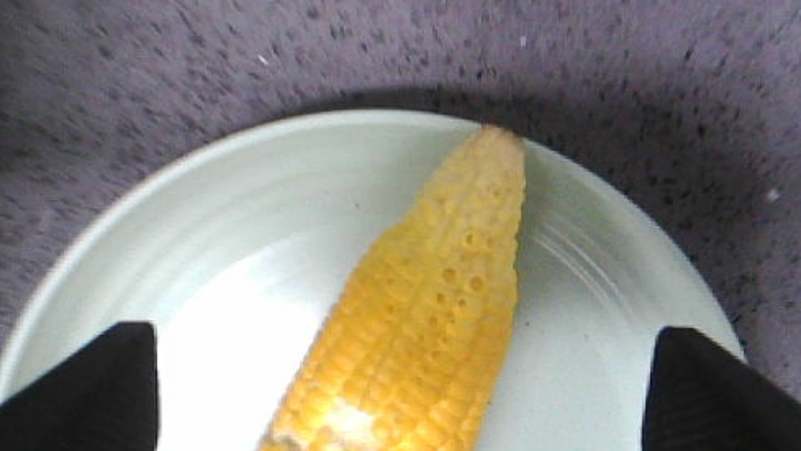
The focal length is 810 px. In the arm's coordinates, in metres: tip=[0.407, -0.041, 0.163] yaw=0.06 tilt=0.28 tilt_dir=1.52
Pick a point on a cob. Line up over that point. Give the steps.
Cob: at (397, 405)
Spot straight below the gripper: (393, 318)
Offset right in the image ≈ 0.001 m
Offset up in the image ≈ -0.017 m
Image right, in the arm's axes = (cos(yaw), sin(yaw)) = (cos(0.06), sin(0.06)) = (0.998, 0.060)
Image up, in the arm's axes = (-sin(yaw), cos(yaw)) = (-0.060, 0.998)
Move = offset right × image right + offset up × image up = 0.001 × (0.998, 0.060) + (-0.017) × (-0.060, 0.998) = (0.002, -0.017) m
New position = tip + move = (0.407, -0.041) + (0.002, -0.017) = (0.409, -0.058) m
Distance to move = √(0.002² + (-0.017)²) = 0.017 m
Lined up before moving (within 0.02 m)? 0.017 < 0.02, so yes
